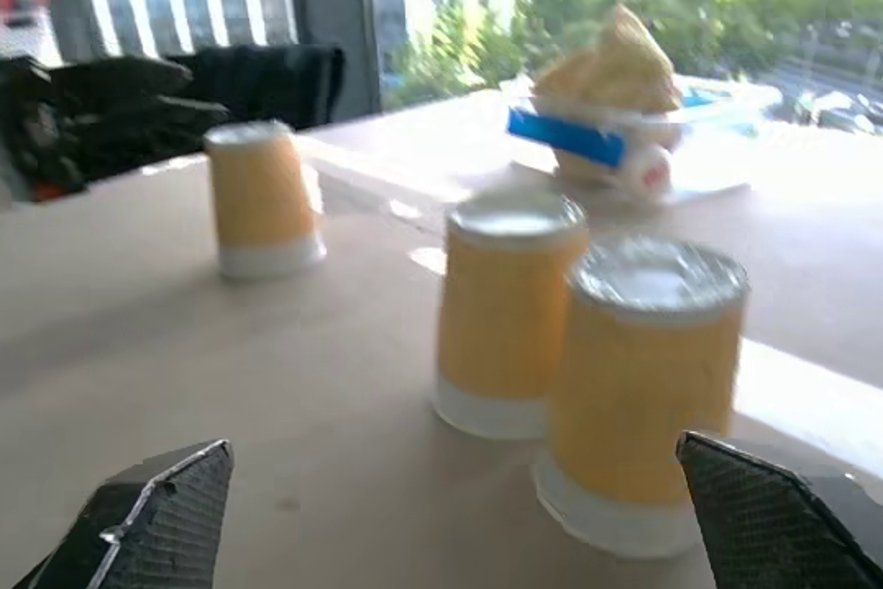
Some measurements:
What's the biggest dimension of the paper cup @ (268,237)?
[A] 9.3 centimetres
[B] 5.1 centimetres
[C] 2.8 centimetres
A
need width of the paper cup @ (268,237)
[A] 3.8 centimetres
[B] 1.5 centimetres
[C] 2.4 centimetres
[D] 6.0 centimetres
D
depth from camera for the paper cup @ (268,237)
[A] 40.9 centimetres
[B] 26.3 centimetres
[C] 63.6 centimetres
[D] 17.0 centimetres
A
